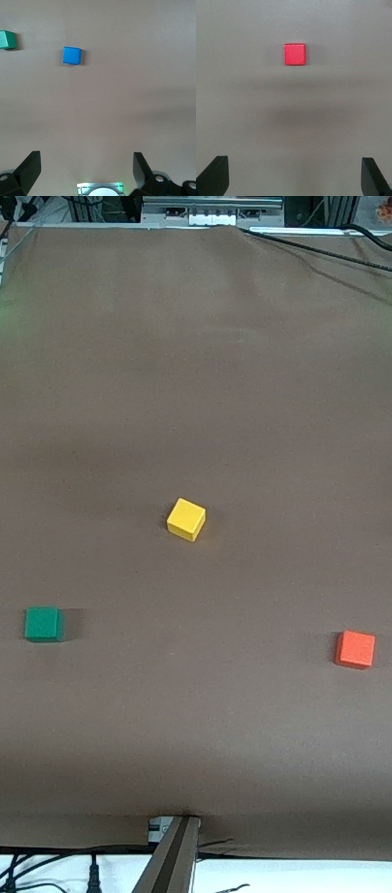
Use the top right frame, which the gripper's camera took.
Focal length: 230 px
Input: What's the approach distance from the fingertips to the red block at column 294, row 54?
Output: 37.8 cm
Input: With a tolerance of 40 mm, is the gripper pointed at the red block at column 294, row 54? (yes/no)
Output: no
